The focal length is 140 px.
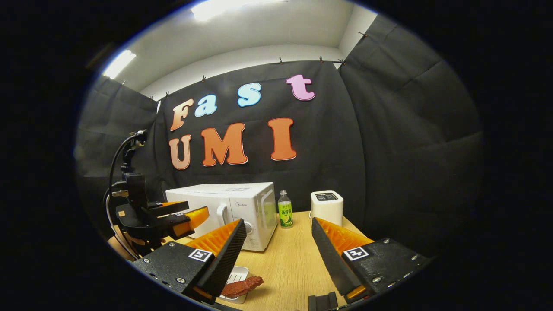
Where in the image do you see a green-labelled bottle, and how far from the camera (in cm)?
(284, 211), 57.1 cm

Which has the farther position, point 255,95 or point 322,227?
point 255,95

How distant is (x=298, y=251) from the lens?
0.362 meters

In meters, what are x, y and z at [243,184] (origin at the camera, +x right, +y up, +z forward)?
(-0.159, -0.135, 0.611)

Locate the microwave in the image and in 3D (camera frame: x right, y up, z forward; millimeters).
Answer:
(224, 207), at (-161, -166, 367)

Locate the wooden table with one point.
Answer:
(289,258)

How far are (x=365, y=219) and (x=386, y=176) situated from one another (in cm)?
34.8

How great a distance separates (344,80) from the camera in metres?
0.820

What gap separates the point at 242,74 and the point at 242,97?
0.964 ft

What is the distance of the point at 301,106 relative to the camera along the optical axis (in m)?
0.822

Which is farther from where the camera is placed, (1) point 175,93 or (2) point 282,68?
(1) point 175,93

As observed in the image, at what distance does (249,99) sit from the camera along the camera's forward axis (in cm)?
86.9

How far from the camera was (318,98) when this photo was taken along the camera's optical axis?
31.91 inches

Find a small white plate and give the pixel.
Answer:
(236,273)

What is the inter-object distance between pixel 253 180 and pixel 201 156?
45.1 centimetres

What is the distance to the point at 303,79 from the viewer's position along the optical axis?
0.835 meters

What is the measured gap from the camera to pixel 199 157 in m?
0.892

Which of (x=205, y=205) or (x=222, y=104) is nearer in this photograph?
(x=205, y=205)

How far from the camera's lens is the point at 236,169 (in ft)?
2.813

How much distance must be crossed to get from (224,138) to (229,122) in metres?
0.128

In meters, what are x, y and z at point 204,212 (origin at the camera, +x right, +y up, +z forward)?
(-0.127, -0.105, 0.194)
